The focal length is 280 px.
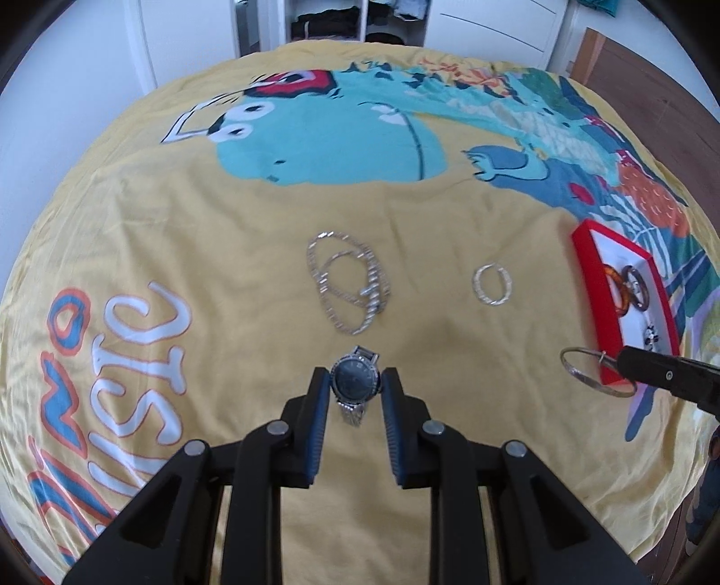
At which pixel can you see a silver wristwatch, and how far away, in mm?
(356, 384), 113 mm

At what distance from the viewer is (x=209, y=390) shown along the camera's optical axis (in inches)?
7.30

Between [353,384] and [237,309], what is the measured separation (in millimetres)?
145

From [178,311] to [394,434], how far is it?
212 millimetres

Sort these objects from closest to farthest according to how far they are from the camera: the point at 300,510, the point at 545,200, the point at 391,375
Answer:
the point at 391,375 → the point at 300,510 → the point at 545,200

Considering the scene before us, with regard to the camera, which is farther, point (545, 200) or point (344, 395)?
point (545, 200)

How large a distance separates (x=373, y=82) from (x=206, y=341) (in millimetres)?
557

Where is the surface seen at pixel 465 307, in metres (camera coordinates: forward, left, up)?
(0.227, -0.095, -0.003)

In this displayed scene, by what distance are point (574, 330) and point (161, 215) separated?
468mm

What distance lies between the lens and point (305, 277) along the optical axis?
0.23m

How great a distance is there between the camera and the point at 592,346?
0.21 m

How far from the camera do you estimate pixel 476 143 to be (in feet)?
1.14

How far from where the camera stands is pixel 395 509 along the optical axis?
153mm

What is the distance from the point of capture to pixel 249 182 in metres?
0.28

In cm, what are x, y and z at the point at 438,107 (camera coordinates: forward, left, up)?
(39.6, -15.0, 35.7)

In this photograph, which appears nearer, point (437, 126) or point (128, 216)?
point (128, 216)

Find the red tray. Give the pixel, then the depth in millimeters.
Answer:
(585, 257), 247 millimeters

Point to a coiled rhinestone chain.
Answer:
(349, 288)

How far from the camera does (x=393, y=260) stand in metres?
0.24

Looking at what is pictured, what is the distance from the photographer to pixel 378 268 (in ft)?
0.77

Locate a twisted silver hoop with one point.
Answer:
(492, 285)

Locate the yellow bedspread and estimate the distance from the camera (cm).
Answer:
(225, 234), 24.3 cm
